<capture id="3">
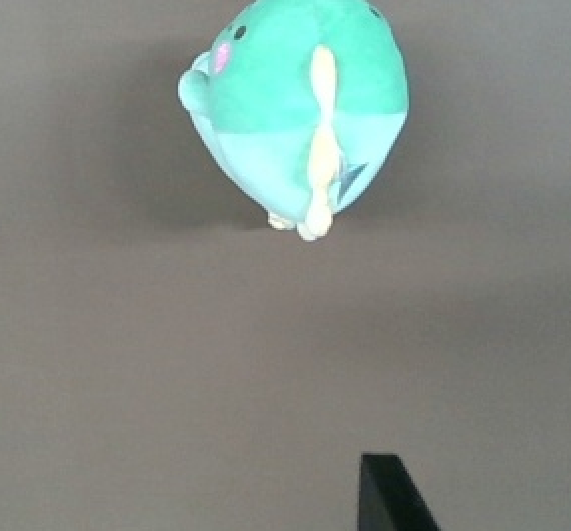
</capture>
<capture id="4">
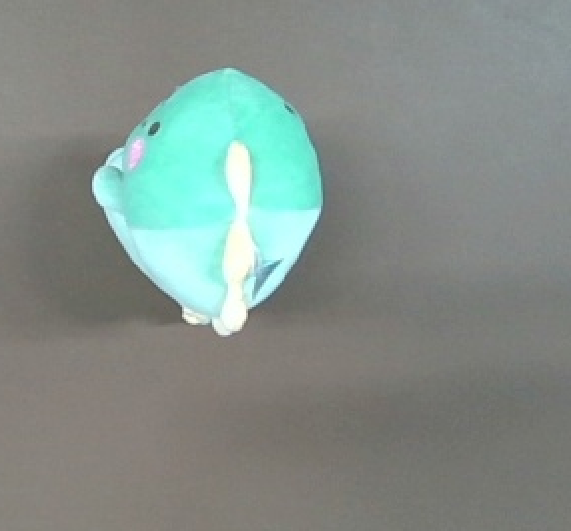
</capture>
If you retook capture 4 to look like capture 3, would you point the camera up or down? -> down
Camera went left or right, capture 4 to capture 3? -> left
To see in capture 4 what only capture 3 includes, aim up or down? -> down
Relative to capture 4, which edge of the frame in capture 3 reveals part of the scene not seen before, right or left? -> left
